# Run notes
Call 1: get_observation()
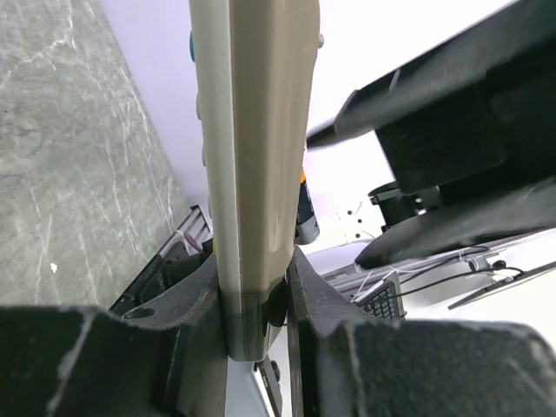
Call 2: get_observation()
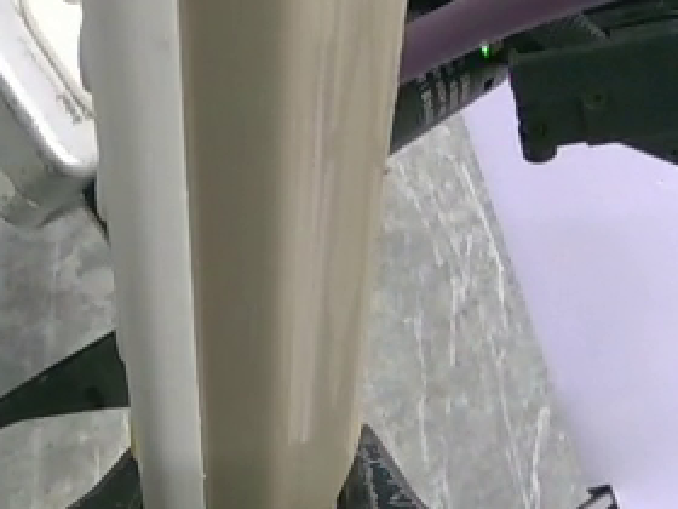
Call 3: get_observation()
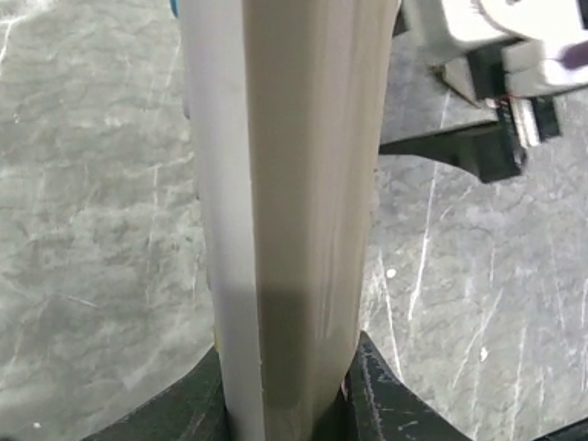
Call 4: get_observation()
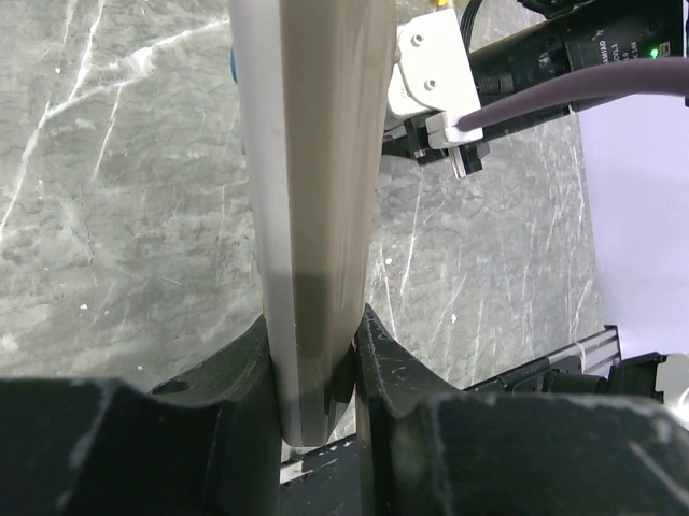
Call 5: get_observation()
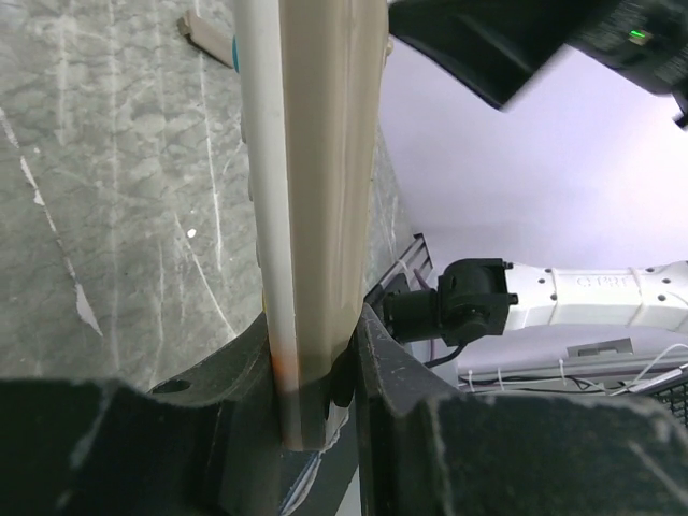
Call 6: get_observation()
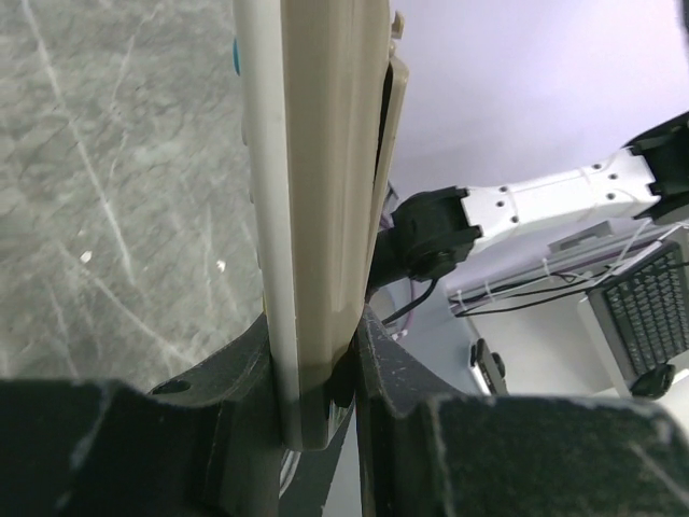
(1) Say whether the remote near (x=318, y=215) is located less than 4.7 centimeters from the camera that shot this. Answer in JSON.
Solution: {"answer": false}
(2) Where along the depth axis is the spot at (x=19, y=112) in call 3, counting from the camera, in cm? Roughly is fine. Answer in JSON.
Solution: {"answer_cm": 25}
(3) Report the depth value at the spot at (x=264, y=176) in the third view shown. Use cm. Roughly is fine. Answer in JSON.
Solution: {"answer_cm": 6}
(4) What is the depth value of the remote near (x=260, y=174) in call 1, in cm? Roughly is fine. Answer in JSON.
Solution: {"answer_cm": 7}
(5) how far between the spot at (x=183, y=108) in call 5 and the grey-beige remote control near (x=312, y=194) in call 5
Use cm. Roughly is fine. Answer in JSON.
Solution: {"answer_cm": 27}
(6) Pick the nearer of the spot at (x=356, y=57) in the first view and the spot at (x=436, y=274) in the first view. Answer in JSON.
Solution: {"answer": "spot at (x=356, y=57) in the first view"}
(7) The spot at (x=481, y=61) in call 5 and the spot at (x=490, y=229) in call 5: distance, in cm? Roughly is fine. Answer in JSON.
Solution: {"answer_cm": 57}
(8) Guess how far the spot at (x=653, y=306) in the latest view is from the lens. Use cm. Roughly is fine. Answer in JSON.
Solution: {"answer_cm": 68}
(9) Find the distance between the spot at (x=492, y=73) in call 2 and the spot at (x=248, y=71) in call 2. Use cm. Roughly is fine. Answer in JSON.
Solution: {"answer_cm": 22}
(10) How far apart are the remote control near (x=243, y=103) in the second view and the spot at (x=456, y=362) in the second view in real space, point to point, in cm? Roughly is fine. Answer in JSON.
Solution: {"answer_cm": 64}
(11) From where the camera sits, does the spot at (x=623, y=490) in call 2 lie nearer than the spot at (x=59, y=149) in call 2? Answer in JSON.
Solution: {"answer": false}
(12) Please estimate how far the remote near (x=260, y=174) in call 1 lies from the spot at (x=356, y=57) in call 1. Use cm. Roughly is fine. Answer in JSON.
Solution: {"answer_cm": 70}
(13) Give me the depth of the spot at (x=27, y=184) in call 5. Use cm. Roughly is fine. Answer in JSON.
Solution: {"answer_cm": 19}
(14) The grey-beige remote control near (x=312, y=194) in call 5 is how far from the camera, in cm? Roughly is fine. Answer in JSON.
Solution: {"answer_cm": 7}
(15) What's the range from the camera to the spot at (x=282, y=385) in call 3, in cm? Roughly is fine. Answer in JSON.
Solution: {"answer_cm": 8}
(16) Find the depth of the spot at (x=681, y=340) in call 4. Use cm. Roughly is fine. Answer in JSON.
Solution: {"answer_cm": 66}
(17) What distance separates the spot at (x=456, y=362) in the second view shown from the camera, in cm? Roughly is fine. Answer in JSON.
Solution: {"answer_cm": 68}
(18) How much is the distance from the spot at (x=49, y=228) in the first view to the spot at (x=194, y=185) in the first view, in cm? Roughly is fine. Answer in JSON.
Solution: {"answer_cm": 45}
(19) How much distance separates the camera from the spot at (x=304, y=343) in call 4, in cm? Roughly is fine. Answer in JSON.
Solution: {"answer_cm": 9}
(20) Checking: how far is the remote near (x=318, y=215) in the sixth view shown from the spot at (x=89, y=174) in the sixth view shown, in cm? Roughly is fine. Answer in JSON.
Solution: {"answer_cm": 26}
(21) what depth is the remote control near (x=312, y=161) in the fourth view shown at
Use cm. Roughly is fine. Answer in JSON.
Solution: {"answer_cm": 6}
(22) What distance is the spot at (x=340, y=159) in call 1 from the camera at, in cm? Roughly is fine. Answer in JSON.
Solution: {"answer_cm": 76}
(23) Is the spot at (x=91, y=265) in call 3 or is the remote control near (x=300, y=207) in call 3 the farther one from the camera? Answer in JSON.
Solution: {"answer": "spot at (x=91, y=265) in call 3"}
